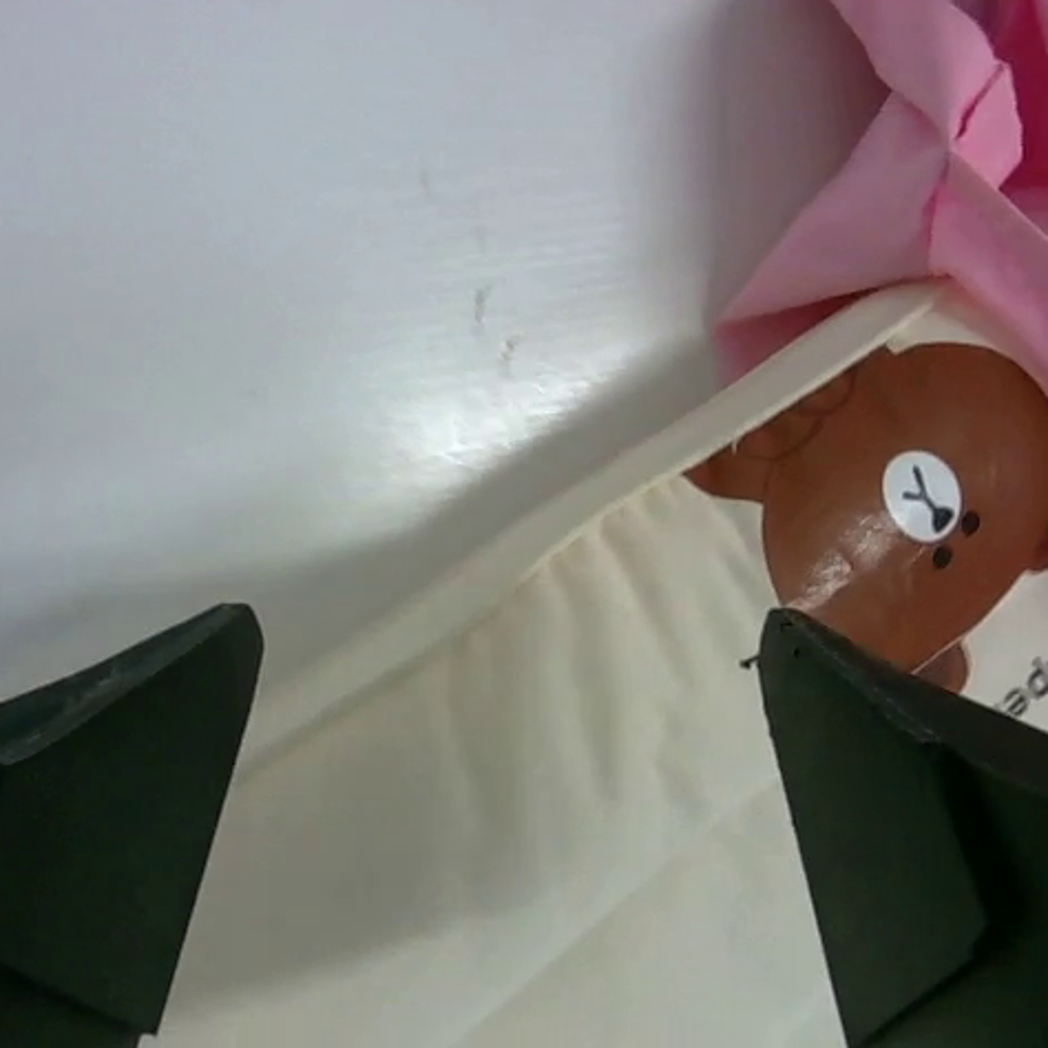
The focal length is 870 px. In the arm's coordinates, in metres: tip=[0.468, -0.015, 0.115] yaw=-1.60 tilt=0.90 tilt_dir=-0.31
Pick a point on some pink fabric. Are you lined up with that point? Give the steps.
Pink fabric: at (1046, 158)
Spot straight below the gripper: (396, 574)
Gap right in the image ≈ 0.182 m
Gap up in the image ≈ 0.121 m
Image right, in the arm's axes = (cos(yaw), sin(yaw)) = (cos(-1.60), sin(-1.60)) = (-0.029, -1.000)
Image up, in the arm's axes = (-sin(yaw), cos(yaw)) = (1.000, -0.029)
Move = gap right * image right + gap up * image up = 0.182 * (-0.029, -1.000) + 0.121 * (1.000, -0.029) = (0.116, -0.186) m
Goal = tip + move = (0.468, -0.015) + (0.116, -0.186) = (0.584, -0.201) m
Distance to move = sqrt(0.116^2 + (-0.186)^2) = 0.219 m
Lined up (within 0.02 m)? 0.219 >= 0.02, so no
